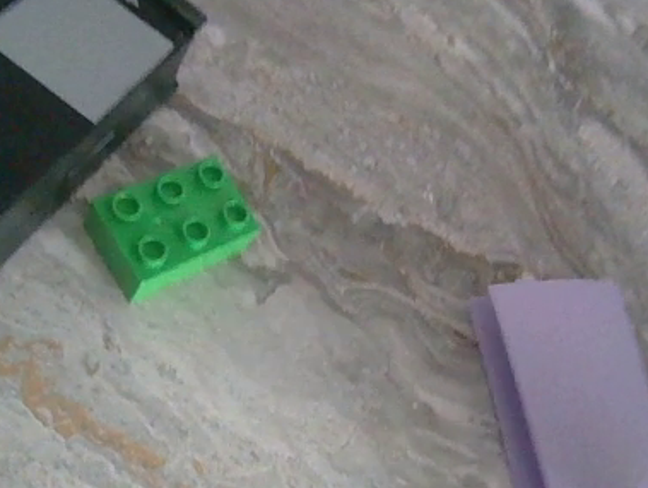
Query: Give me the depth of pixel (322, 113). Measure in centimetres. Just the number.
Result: 29.8
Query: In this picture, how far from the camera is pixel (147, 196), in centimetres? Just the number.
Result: 22.5
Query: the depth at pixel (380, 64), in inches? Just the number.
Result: 12.8
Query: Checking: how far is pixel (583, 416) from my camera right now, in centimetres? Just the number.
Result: 29.5
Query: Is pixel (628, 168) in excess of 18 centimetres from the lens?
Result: yes
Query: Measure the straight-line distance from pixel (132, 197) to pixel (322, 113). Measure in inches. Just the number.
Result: 4.2
